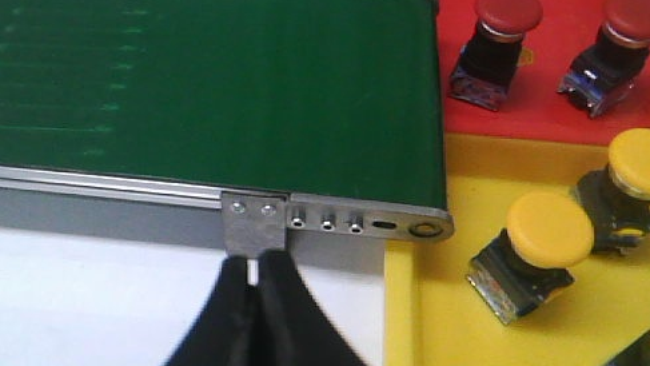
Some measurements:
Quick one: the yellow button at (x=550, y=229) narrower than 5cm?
Yes
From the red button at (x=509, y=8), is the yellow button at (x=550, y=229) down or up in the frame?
Down
